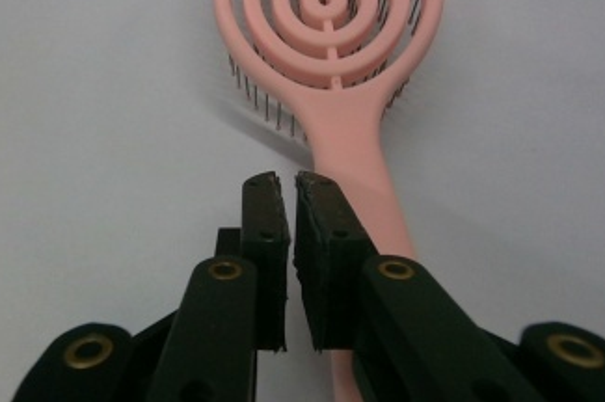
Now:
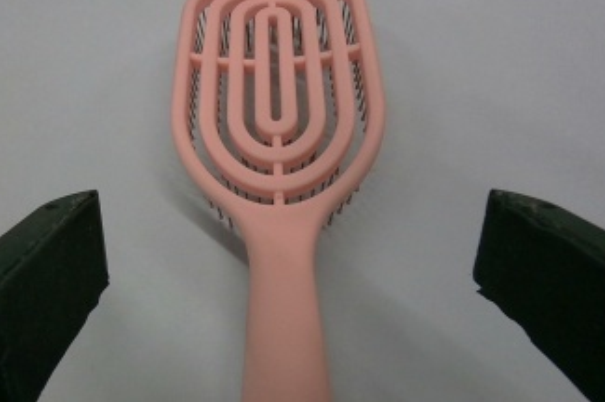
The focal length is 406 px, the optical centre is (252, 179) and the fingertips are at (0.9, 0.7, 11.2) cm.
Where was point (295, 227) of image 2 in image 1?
[356, 109]
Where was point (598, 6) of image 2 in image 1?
out of view
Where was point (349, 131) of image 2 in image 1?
[404, 12]
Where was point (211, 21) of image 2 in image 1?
out of view
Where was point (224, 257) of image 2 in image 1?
[276, 160]
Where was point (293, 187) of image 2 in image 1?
[350, 70]
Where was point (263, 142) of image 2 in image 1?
[314, 27]
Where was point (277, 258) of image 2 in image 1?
[342, 138]
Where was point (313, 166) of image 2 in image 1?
[369, 48]
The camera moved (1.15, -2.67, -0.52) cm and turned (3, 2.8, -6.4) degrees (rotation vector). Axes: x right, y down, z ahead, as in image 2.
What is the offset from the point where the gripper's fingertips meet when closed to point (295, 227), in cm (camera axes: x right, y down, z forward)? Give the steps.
Same point in image 1: (356, 109)
Lens distortion: small
Without the rotation = (356, 109) rotated by (-3, -2.8, 6.4) degrees = (340, 142)
Shift in y = 142 − 227 = -85 px
Pixels from centre = 142 − 179 = -37 px
Depth = (focal length × move down − pixels from centre × move ahead) ÷ shift = (406 × (-2.67) − (-37) × (-0.52)) ÷ (-85) = (-1084.02 − 19.24) ÷ (-85) = -1103.26 ÷ (-85) = 13.0 cm
Right of the camera = (x − centre x) × depth ÷ focal length = (295 − 252) × 13.0 ÷ 406 = 1.4 cm
Down from the camera = (y − centre y) × depth ÷ focal length = (227 − 179) × 13.0 ÷ 406 = 1.5 cm
From the fingertips = (right, down, depth) − fingertips = (1.4, 1.5, 13.0) − (0.9, 0.7, 11.2) = (0.5, 0.8, 1.8) cm
Between the fingers? maybe
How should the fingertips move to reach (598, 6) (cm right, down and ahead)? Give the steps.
Same point in image 1: out of view, so can't triangulate
Depth ≈ 20.5 cm
Right of the camera = (x − centre x) × depth ÷ focal length = (598 − 252) × 20.5 ÷ 406 = 17.5 cm
Down from the camera = (y − centre y) × depth ÷ focal length = (6 − 179) × 20.5 ÷ 406 = -8.7 cm
From the fingertips = (right, down, depth) − fingertips = (17.5, -8.7, 20.5) − (0.9, 0.7, 11.2) = (16.6, -9.4, 9.3) cm
Between the fingers? no
